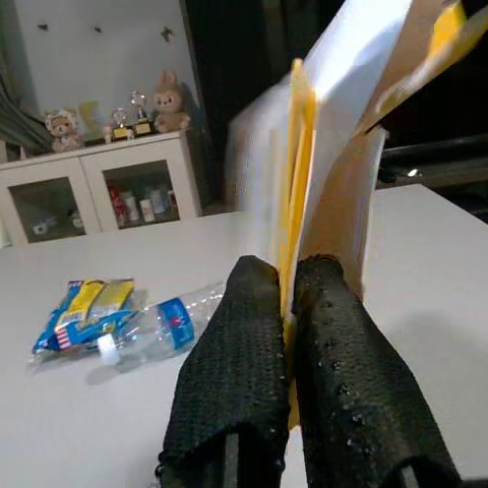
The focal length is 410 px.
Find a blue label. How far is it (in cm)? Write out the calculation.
Position in the image: (177, 320)
Edges: (167, 301), (186, 344)
Span in the image = √((186 - 167)² + (344 - 301)²) = 47 px
Physical span ≈ 5.1 cm
Distance = focal length · physical span / span in the image = 410 · 5.1 / 47 = 44.5 cm
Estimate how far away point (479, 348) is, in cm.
36.3
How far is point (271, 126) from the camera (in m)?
0.111
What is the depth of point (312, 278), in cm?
8.4
